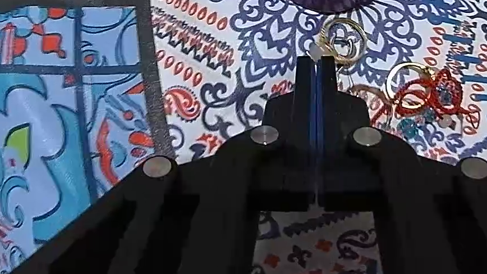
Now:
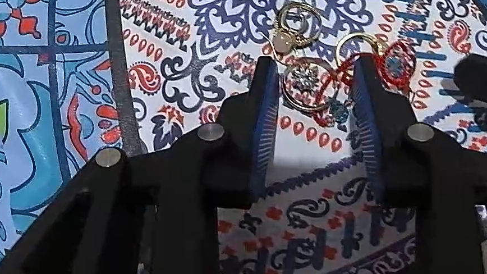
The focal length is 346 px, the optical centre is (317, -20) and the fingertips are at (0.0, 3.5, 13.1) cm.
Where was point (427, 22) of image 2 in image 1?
[474, 45]
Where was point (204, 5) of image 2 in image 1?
[248, 28]
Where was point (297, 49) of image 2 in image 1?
[345, 75]
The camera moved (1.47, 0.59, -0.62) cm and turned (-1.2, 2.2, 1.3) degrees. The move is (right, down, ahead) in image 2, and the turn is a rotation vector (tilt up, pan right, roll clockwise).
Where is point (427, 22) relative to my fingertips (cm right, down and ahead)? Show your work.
Match in image 1: (474, 45)
Lens distortion: too large to triangulate
Depth ≈ 14.9 cm
Right of the camera ≈ 4.9 cm
Down from the camera ≈ 1.9 cm
From the fingertips = (right, down, depth) - fingertips = (4.9, 1.9, 14.9) - (0.0, 3.5, 13.1) = (4.9, -1.6, 1.8) cm
Would closing now pinch that exact spot? no
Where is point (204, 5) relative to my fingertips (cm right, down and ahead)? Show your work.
Match in image 1: (248, 28)
Lens distortion: too large to triangulate
Depth ≈ 13.6 cm
Right of the camera ≈ -4.6 cm
Down from the camera ≈ 1.0 cm
From the fingertips = (right, down, depth) - fingertips = (-4.6, 1.0, 13.6) - (0.0, 3.5, 13.1) = (-4.6, -2.5, 0.5) cm
Would closing now pinch that exact spot? no
